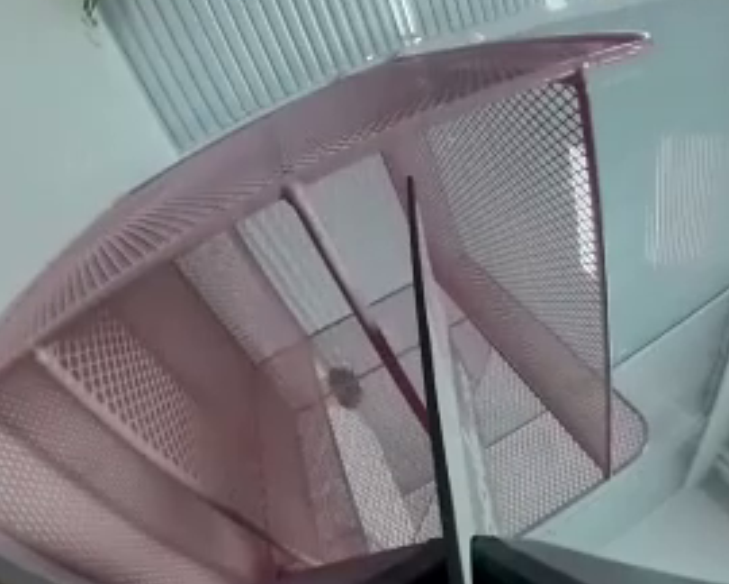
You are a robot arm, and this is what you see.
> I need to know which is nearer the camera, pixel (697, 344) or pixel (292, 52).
Pixel (292, 52)
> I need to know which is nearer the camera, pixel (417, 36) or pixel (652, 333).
Pixel (417, 36)
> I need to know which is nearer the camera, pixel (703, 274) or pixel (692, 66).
Pixel (692, 66)
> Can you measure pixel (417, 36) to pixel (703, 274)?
123.8 centimeters
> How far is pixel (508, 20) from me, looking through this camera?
62.8 centimeters
